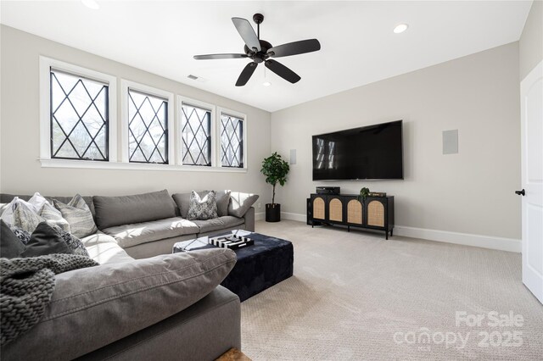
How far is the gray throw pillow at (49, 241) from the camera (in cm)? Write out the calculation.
Opposite edges: (19, 256), (72, 251)
Real size ≈ 20.9 cm
Size in pixels = √((72 − 19)² + (256 − 251)²) = 53 px
Focal length ≈ 230 px
Distance from the camera = focal length × real size / size in pixels = 230 × 20.9 / 53 = 90.7 cm
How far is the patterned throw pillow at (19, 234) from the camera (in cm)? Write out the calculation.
Opposite edges: (10, 226), (27, 243)
Real size ≈ 11.3 cm
Size in pixels = √((27 − 10)² + (243 − 226)²) = 24 px
Distance from the camera = focal length × real size / size in pixels = 230 × 11.3 / 24 = 108.3 cm
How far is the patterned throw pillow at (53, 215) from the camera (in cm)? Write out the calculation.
Opposite edges: (42, 206), (69, 232)
Real size ≈ 33.7 cm
Size in pixels = √((69 − 42)² + (232 − 206)²) = 37 px
Distance from the camera = focal length × real size / size in pixels = 230 × 33.7 / 37 = 209.5 cm
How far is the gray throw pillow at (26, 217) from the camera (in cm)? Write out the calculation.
Opposite edges: (15, 203), (37, 226)
Real size ≈ 24.3 cm
Size in pixels = √((37 − 15)² + (226 − 203)²) = 32 px
Distance from the camera = focal length × real size / size in pixels = 230 × 24.3 / 32 = 174.7 cm
